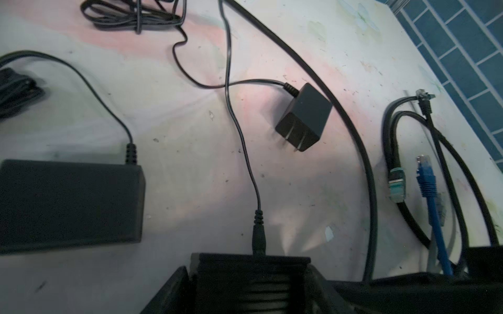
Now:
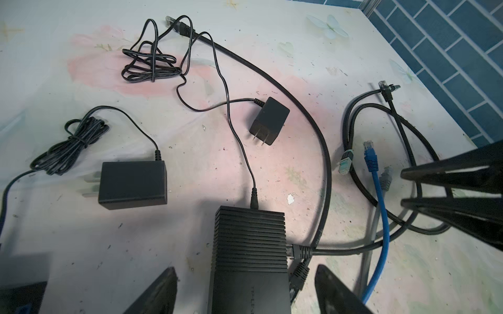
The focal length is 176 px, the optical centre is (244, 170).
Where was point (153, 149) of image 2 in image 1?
[124, 141]
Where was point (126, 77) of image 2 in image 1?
[90, 16]
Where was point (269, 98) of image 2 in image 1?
[307, 85]
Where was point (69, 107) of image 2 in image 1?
out of view
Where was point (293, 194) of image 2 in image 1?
[332, 225]
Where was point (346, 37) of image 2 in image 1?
[377, 31]
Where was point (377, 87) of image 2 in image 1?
[413, 94]
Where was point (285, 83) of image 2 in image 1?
[317, 71]
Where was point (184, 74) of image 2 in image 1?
[186, 33]
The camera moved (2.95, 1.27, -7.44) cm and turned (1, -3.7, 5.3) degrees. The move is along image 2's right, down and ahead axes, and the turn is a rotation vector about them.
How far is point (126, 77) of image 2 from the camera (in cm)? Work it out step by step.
Same point in image 1: (90, 16)
Lens distortion: small, but non-square pixels can throw off triangulation
Estimated depth ~ 21.9 cm
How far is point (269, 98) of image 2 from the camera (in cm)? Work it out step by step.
Same point in image 1: (307, 85)
Lens distortion: small, but non-square pixels can throw off triangulation
Estimated depth ~ 23.9 cm
